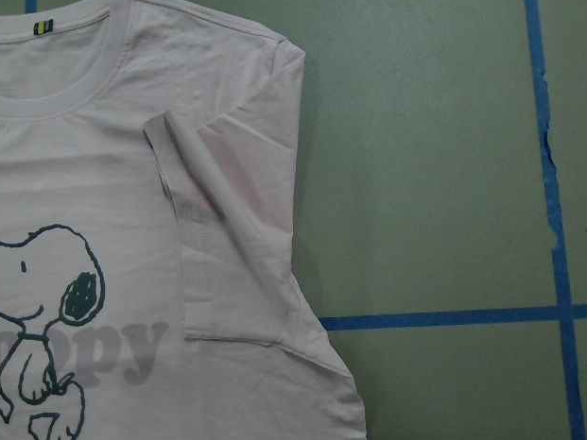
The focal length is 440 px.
Estimate, in the real 3D scene, the distance from the spot at pixel (x=461, y=110) to the spot at pixel (x=110, y=106). A rough figure will do. Don't use digits.
Answer: twenty-seven centimetres
Camera-to-spot at pixel (x=313, y=293) range? A rough figure will do. Don't use digits.
Answer: thirty-three centimetres
distance from camera to the spot at pixel (x=110, y=106)? A rough figure will do. Don't use digits.
Answer: thirty-five centimetres
Depth of the spot at pixel (x=461, y=110) from the viewer? A rough figure will do. Don't use digits.
Answer: thirty-three centimetres
depth of the spot at pixel (x=111, y=330)
A rough figure will do. Don't use digits.
Answer: thirty-three centimetres
is the spot at pixel (x=112, y=51) further away than 50 centimetres from cam
(Y/N)
Answer: N
The spot at pixel (x=112, y=51) to the spot at pixel (x=313, y=293), how far? A rough figure will do. Don't use digits.
Answer: twenty-five centimetres
